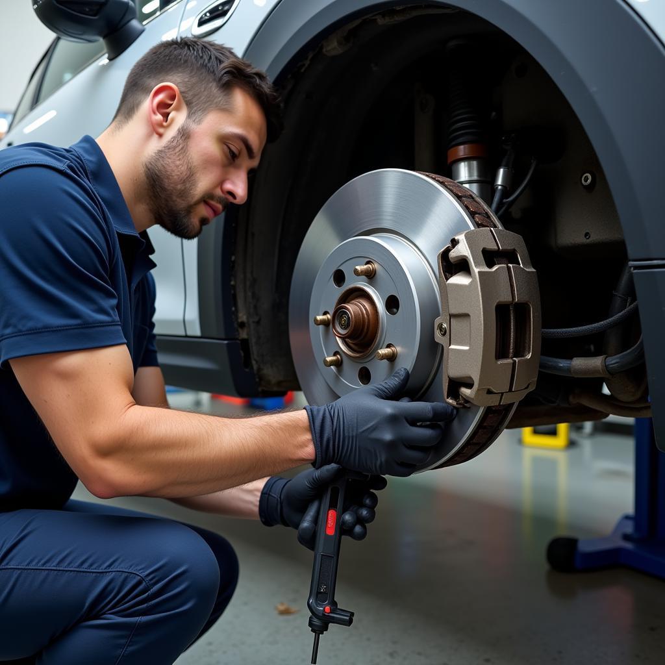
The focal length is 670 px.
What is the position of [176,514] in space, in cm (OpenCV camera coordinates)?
(-43, 51, 186)

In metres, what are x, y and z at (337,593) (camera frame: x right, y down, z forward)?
(0.01, 0.49, 1.26)

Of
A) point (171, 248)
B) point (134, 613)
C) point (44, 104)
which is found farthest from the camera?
point (44, 104)

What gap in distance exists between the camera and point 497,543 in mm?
1549

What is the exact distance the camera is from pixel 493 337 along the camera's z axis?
0.65 metres

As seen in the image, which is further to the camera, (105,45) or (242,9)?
(105,45)

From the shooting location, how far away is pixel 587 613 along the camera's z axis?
3.91 feet

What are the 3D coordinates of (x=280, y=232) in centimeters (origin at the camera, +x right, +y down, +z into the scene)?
(-9, -16, 109)

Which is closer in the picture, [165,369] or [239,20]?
[239,20]

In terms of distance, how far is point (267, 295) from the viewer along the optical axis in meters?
1.11

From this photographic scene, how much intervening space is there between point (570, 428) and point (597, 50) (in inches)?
107

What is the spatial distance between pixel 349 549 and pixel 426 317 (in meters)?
0.93

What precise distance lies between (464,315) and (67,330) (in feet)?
1.28

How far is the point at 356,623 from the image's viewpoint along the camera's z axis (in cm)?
113

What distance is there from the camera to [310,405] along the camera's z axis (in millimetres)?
835

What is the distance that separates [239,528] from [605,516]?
98cm

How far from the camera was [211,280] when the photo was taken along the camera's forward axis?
1.08 metres

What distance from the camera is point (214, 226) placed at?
1056 millimetres

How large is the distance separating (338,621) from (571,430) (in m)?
2.58

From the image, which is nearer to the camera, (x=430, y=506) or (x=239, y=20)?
(x=239, y=20)

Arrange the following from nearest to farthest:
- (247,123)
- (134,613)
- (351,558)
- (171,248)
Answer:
(134,613), (247,123), (171,248), (351,558)

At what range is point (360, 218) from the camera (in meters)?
0.82

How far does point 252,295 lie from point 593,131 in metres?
0.63
